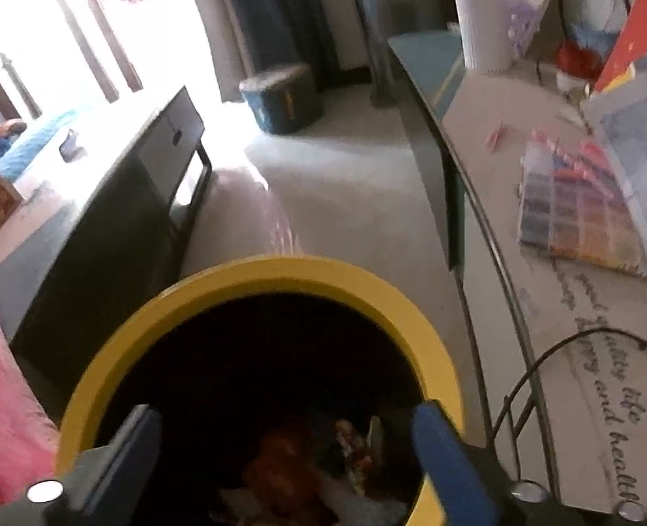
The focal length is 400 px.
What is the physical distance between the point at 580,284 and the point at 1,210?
1.28m

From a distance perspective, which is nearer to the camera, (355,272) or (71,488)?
(71,488)

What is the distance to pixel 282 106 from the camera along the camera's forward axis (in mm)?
1591

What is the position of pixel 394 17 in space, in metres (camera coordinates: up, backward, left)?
(0.975, -1.362, -0.298)

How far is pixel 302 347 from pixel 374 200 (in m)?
0.94

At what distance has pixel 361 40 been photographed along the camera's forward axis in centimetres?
171.7

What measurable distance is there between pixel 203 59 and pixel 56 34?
99.1 centimetres

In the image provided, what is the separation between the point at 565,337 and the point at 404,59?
76.4cm

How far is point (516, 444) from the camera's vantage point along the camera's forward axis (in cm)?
31.7

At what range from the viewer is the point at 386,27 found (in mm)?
1394

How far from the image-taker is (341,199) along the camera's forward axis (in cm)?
124.1

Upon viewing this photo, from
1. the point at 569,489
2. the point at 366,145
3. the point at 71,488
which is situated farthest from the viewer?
the point at 366,145

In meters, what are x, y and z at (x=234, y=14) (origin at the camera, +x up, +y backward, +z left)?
(1.147, -1.553, 0.367)

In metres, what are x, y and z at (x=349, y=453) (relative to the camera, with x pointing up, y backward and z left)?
(-0.174, -0.340, -0.027)

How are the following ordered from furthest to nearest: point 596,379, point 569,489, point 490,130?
point 490,130
point 596,379
point 569,489

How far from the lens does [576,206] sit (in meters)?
0.35

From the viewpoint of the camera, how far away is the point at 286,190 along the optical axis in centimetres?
135.2

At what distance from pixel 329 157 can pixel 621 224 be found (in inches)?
47.52

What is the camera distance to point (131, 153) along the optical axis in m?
0.95

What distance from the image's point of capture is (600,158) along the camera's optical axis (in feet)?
1.24

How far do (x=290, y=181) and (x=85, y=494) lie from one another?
1.38 m

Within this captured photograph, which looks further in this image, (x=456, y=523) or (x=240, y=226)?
(x=240, y=226)

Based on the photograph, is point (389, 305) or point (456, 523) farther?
point (389, 305)
